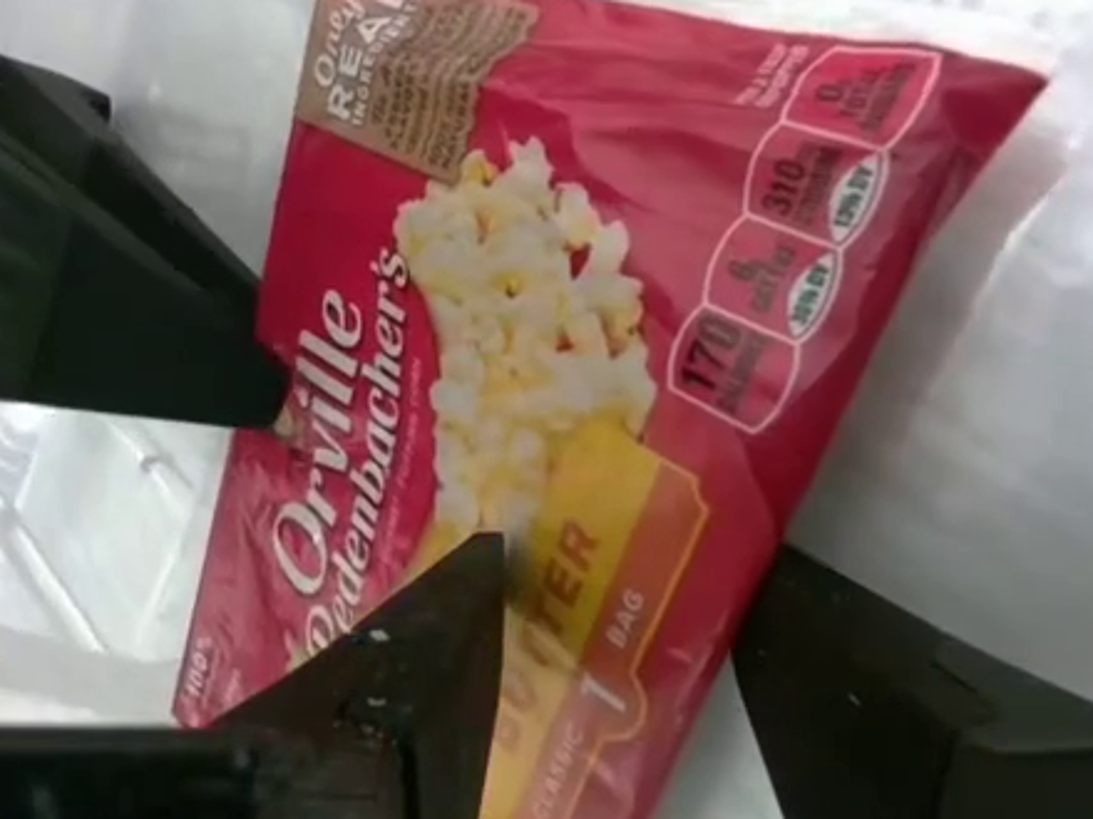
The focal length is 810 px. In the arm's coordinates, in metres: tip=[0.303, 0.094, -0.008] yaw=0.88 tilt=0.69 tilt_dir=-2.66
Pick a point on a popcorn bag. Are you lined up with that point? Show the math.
Popcorn bag: at (617, 194)
Where the gripper would land if lowered straight down: (613, 560)
Error right in the image: about 0.005 m
Error up in the image: about 0.047 m
Image right, in the arm's axes = (cos(yaw), sin(yaw)) = (cos(0.88), sin(0.88)) = (0.637, 0.771)
Image up, in the arm's axes = (-sin(yaw), cos(yaw)) = (-0.771, 0.637)
Move = error right * image right + error up * image up = 0.005 * (0.637, 0.771) + 0.047 * (-0.771, 0.637) = (-0.033, 0.034) m
Target = tip + move = (0.303, 0.094) + (-0.033, 0.034) = (0.270, 0.128) m
Distance to move = sqrt((-0.033)^2 + 0.034^2) = 0.047 m
Lined up (within 0.02 m)? 0.047 >= 0.02, so no
